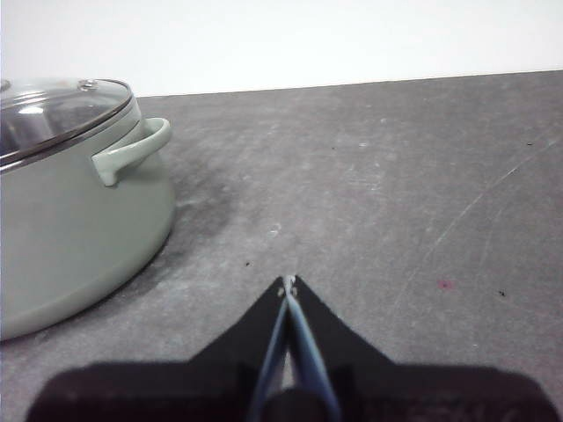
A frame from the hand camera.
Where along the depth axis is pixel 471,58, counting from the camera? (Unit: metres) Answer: 0.684 m or so.
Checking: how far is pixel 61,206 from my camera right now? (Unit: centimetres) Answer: Pixel 61,206 sits about 26.7 cm away.
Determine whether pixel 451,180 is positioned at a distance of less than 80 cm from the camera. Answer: yes
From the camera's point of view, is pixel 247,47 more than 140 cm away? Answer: no
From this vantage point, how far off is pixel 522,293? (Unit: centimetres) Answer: About 27.6 cm from the camera.
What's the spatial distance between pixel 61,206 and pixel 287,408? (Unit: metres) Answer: That's roughly 0.226 m.
